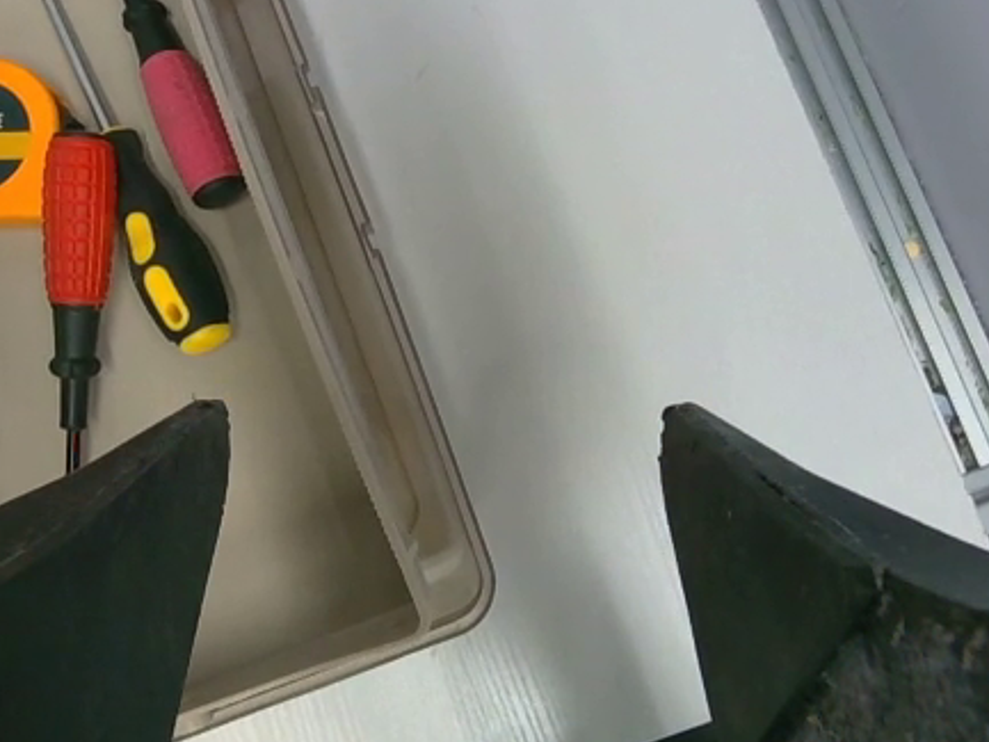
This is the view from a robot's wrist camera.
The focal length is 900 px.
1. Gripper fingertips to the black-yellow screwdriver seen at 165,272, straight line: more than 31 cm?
No.
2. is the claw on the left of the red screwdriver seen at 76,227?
No.
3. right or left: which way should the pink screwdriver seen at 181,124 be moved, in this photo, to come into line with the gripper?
right
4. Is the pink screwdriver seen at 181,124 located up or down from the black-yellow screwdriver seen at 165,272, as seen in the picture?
up
